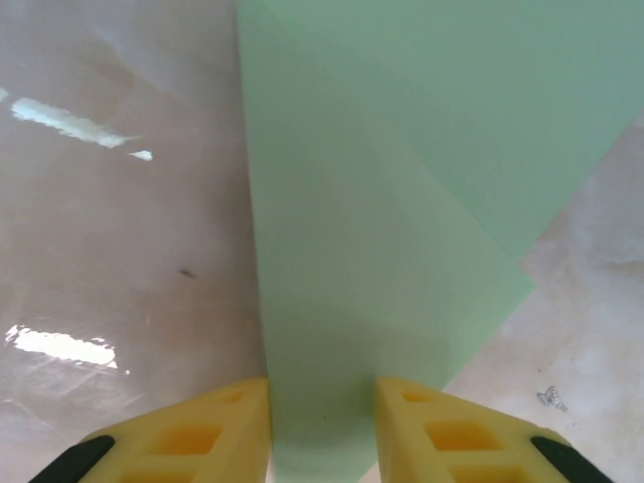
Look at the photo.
To aim the arm at the green paper @ [383, 281], jog it 1.5 cm to the right and 2.2 cm up.
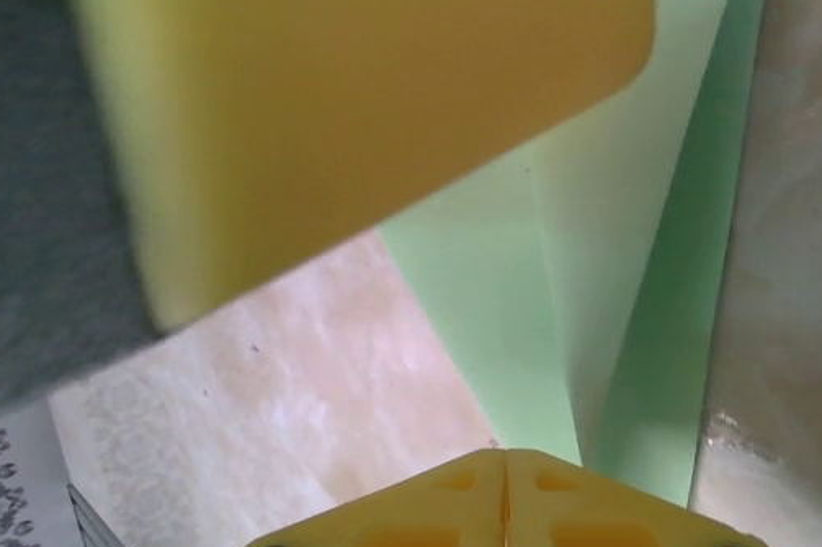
To aim the arm at the green paper @ [652, 410], jog it 2.3 cm to the right and 0.2 cm up.
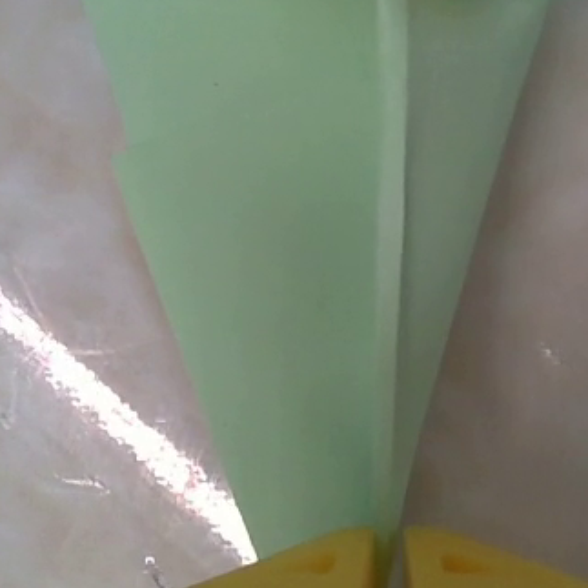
To aim the arm at the green paper @ [317, 91], jog it 1.0 cm to the left and 5.5 cm up.
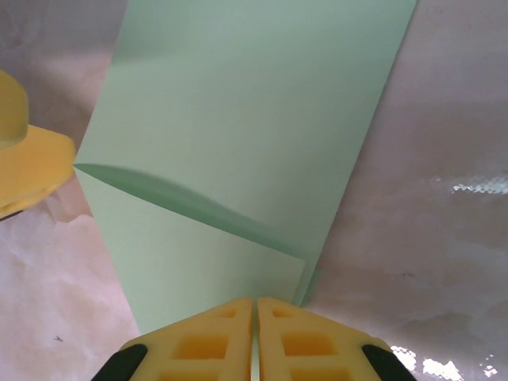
To aim the arm at the green paper @ [180, 267], jog it 2.5 cm to the left and 0.4 cm up.
